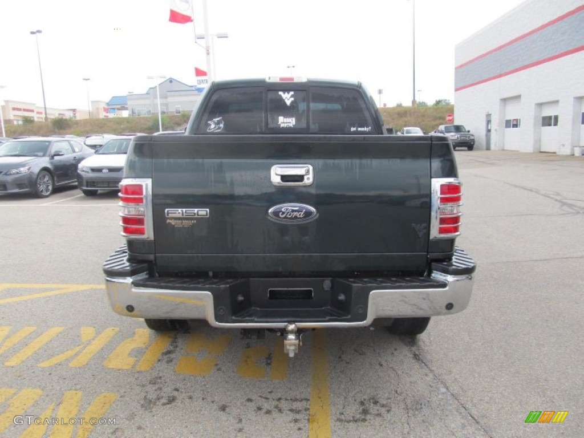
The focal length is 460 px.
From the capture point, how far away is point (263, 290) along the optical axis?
9.59 ft

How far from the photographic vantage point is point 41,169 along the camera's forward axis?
12680 mm

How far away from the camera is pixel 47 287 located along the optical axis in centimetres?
534

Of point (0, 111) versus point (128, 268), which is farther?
point (0, 111)

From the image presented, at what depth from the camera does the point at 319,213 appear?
2811mm

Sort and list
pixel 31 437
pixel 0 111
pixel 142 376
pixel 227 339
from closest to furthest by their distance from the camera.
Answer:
pixel 31 437 → pixel 142 376 → pixel 227 339 → pixel 0 111

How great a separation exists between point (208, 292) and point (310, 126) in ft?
7.76

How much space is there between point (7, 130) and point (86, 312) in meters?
76.8

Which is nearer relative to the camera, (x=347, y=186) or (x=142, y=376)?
(x=347, y=186)

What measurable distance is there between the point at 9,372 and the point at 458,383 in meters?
3.24

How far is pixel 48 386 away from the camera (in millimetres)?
3193

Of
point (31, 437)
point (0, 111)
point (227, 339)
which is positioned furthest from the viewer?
point (0, 111)

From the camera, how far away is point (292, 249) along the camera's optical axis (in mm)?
2854

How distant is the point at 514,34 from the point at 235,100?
28793 mm

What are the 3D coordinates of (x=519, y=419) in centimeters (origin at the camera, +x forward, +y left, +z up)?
(281, -138, -122)

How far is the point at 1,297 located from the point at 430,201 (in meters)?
4.67

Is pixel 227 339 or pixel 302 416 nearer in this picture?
pixel 302 416

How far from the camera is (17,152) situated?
1312 centimetres

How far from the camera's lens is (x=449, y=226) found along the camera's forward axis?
2.86 meters

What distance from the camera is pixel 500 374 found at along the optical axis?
3322 mm

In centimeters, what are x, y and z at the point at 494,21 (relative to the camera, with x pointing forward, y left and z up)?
(2995, -1315, 1278)

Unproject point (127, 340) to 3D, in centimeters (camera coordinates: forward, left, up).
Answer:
(393, 140, -103)

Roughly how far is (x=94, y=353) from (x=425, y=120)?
174 ft
